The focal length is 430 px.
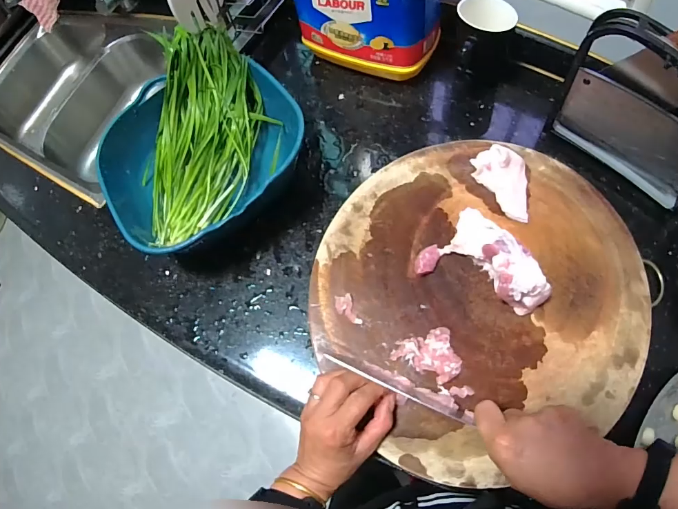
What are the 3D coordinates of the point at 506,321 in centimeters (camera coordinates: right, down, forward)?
(17.2, 6.9, 40.9)

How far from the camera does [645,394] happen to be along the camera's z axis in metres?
0.39

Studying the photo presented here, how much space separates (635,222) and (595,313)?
0.17 meters

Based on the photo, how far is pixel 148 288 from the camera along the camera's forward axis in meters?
0.52

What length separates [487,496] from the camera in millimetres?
320

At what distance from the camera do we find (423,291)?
43.3 cm

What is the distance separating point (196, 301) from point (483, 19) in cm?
50.5

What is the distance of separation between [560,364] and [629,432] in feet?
0.45

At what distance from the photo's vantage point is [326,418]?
1.151 feet

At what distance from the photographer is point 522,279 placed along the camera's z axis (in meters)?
0.37

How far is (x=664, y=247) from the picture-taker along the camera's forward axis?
0.44 meters

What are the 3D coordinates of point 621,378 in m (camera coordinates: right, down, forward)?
(0.298, 0.132, 0.364)

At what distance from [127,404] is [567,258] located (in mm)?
1388

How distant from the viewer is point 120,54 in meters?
0.76

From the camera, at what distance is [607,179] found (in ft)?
1.60

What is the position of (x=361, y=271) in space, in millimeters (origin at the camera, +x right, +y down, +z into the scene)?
(23, 18, 443)

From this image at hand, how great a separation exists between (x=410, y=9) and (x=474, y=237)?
279 mm
